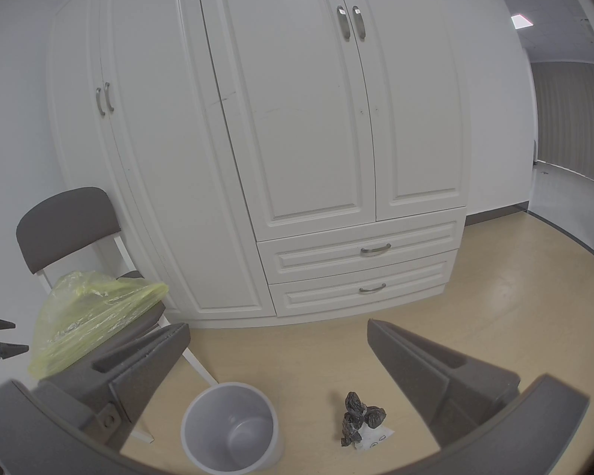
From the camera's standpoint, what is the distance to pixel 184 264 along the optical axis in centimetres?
65.5

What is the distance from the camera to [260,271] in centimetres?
68.2

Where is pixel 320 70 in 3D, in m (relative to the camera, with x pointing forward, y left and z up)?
(0.410, -0.073, 0.436)

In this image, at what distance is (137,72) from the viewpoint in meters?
0.340

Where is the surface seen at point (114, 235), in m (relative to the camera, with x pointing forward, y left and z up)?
(0.528, 0.671, 0.001)

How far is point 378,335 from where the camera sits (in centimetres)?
8.7

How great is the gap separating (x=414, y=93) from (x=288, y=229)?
571 millimetres

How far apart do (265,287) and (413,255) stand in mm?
578

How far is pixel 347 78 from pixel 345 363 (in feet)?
2.990

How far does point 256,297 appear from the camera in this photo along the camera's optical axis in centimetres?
73.9

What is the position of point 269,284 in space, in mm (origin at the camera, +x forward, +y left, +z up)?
(710, 99, -176)

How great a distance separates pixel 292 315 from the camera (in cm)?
80.2

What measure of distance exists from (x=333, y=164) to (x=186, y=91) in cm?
47.2

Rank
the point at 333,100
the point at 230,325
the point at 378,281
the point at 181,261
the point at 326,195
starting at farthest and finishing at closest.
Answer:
1. the point at 230,325
2. the point at 378,281
3. the point at 181,261
4. the point at 326,195
5. the point at 333,100

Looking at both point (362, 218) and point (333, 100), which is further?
point (362, 218)

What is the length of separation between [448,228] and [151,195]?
3.532 ft

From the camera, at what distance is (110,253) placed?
2.019 ft

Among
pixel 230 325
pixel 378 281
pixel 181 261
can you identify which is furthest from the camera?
pixel 230 325

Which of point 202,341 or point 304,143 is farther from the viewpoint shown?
point 202,341

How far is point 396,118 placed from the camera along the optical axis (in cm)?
47.5

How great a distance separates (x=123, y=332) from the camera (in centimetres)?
31.3

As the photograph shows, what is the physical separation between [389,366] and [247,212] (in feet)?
1.822

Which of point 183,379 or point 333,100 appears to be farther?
point 183,379
